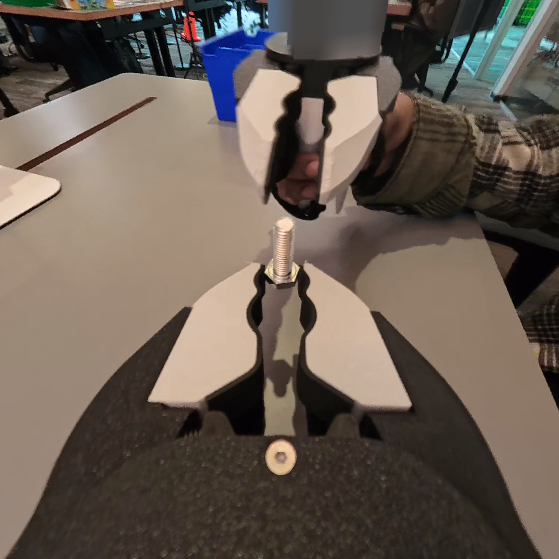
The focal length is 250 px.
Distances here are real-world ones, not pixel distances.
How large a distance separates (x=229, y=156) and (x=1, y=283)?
0.302 metres

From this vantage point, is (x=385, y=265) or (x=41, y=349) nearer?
(x=41, y=349)

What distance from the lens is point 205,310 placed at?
0.093 metres

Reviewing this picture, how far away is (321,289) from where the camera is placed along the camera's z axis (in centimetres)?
10.5

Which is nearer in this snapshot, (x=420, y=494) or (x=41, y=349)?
(x=420, y=494)

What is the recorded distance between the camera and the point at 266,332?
198 millimetres

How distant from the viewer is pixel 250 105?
0.128m

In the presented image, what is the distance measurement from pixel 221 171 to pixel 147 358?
337 mm

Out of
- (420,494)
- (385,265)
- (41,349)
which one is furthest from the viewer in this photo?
(385,265)

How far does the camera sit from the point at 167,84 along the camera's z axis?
61.1cm

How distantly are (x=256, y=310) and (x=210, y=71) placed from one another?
481mm

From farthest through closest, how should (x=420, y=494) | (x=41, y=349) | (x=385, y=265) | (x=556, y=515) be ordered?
(x=385, y=265) > (x=41, y=349) > (x=556, y=515) > (x=420, y=494)

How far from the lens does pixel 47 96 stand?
248.5 centimetres

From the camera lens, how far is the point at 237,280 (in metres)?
0.110

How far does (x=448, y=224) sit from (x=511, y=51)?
5.911m

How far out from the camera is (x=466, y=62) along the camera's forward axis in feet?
13.717

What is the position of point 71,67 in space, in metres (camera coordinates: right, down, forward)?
(-1.498, -1.527, 1.870)

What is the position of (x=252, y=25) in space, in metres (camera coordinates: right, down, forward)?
(-0.482, -4.495, 4.560)

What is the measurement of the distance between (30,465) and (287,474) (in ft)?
0.599

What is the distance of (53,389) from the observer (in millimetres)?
166

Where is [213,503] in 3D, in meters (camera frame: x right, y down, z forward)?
(-0.011, 0.039, 0.042)

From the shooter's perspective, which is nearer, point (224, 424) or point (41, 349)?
point (224, 424)

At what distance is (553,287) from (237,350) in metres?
1.306
